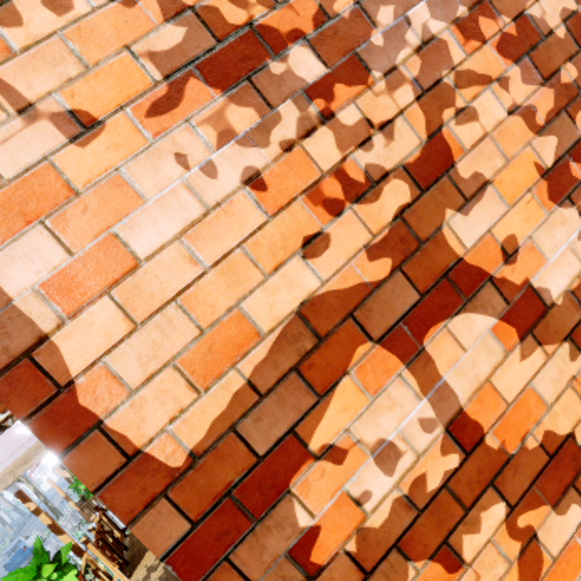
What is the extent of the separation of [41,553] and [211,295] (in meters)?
10.3

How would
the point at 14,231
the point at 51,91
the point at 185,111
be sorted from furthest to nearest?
the point at 185,111 → the point at 51,91 → the point at 14,231

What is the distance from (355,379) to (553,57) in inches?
59.4

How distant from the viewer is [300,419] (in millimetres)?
1564

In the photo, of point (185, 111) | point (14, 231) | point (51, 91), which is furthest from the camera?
point (185, 111)

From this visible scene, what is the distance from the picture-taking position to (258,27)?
1775 millimetres

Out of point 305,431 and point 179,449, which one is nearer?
point 179,449

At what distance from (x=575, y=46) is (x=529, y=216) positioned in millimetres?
766

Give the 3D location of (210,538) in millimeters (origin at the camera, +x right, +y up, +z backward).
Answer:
(-221, -689, -1420)

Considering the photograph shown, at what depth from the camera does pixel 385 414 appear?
1.65 m

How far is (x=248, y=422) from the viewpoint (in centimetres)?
152

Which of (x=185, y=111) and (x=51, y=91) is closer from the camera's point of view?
(x=51, y=91)

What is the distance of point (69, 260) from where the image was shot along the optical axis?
1465 mm

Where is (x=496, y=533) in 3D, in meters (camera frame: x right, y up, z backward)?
(0.69, -0.82, -1.68)

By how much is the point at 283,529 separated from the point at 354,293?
2.44 ft

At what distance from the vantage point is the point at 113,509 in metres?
1.37

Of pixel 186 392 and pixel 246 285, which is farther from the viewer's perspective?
pixel 246 285

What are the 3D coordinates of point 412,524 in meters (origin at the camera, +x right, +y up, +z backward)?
(0.39, -0.74, -1.60)

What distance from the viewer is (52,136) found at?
4.98 ft

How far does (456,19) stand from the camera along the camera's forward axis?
6.66ft

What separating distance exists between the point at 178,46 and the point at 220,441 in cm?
116

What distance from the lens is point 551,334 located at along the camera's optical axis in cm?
190

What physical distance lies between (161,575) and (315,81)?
8941mm
